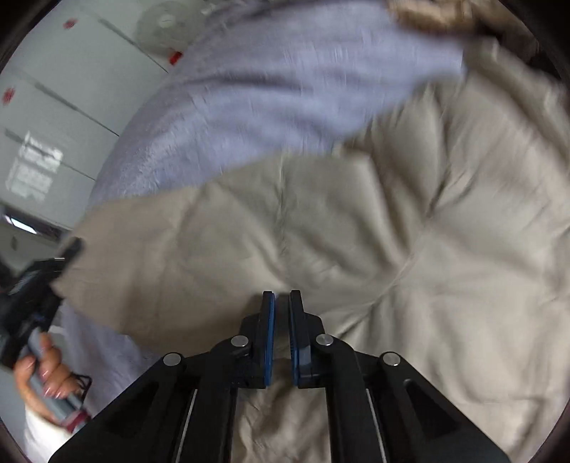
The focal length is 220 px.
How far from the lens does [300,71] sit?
0.247 metres

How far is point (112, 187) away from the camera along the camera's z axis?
0.492m

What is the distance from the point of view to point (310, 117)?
0.701 feet

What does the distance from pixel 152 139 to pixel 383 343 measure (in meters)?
0.586

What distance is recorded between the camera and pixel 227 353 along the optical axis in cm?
7.1

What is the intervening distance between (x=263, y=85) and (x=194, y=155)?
6.05 inches

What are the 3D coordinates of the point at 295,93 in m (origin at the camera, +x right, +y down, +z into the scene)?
(0.023, -0.194, 0.236)

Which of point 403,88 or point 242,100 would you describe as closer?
point 403,88

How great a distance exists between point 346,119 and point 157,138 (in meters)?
0.430

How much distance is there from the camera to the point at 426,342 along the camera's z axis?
10.3 cm

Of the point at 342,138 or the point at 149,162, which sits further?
the point at 149,162

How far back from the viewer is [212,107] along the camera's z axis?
0.329m

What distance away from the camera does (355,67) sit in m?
0.204

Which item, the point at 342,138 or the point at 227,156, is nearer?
the point at 342,138

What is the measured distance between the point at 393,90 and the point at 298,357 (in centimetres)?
26.2

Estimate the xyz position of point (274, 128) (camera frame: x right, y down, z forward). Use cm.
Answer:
(-0.3, -13.5, 23.3)

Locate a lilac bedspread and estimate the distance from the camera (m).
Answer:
(285, 78), 0.256 m

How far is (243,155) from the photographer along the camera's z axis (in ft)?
0.792

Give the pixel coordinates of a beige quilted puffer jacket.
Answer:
(410, 232)
